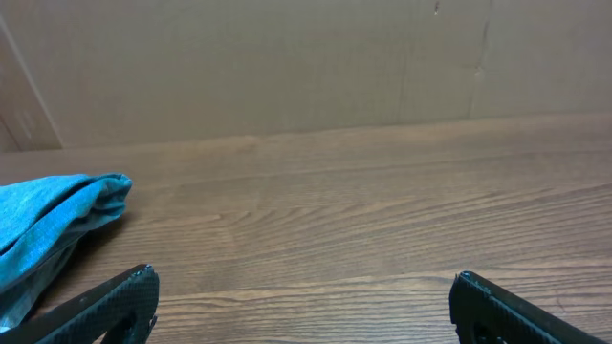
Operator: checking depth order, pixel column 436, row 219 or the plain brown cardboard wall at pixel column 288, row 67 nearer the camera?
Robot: Pixel column 436, row 219 is closest.
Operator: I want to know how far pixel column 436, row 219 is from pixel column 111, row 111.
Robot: Estimated: 59.1 cm.
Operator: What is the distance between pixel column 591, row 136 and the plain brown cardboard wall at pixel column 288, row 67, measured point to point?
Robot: It's about 55.4 cm.
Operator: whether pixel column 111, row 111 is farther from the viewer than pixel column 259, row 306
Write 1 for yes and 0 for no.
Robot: 1
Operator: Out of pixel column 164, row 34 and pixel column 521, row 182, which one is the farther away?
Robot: That would be pixel column 164, row 34.
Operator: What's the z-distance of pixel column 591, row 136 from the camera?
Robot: The depth is 54.5 cm.
